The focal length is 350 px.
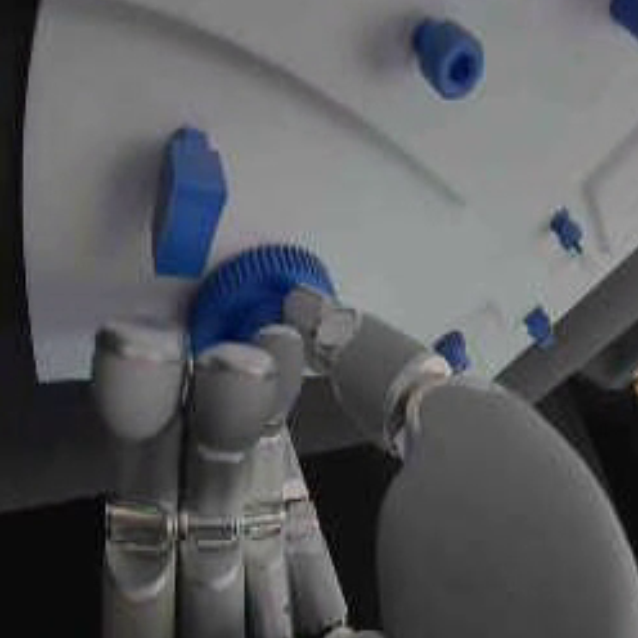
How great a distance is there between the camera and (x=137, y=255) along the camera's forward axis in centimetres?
10.5

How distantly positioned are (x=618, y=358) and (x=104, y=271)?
146.3 cm

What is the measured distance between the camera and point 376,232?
141 millimetres

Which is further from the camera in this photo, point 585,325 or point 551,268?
point 585,325

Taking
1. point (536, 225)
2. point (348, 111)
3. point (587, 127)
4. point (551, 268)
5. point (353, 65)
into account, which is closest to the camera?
point (353, 65)

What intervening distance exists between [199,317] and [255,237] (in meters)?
0.032

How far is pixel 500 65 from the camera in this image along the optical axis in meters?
0.087

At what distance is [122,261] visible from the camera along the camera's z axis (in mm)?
104

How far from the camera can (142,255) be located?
106 millimetres

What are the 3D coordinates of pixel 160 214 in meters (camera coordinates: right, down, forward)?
(-0.037, -0.021, 0.080)

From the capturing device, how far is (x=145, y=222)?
0.099 metres

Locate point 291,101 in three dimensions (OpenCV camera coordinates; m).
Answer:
(-0.008, -0.048, 0.092)

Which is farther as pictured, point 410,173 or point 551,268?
point 551,268

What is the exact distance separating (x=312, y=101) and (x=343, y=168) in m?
0.024

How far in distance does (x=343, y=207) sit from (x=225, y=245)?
42 millimetres

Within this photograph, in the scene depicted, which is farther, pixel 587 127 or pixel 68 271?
pixel 587 127

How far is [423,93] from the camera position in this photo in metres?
0.088

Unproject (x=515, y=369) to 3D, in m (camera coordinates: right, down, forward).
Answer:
(0.242, 0.040, 0.386)

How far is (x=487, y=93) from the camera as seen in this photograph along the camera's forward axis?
9.4cm

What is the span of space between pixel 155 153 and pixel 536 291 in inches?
9.87

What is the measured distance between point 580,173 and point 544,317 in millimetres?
128

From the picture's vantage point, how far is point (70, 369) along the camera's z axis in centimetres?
12.2

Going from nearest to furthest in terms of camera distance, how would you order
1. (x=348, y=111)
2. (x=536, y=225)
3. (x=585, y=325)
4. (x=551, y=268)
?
(x=348, y=111) < (x=536, y=225) < (x=551, y=268) < (x=585, y=325)
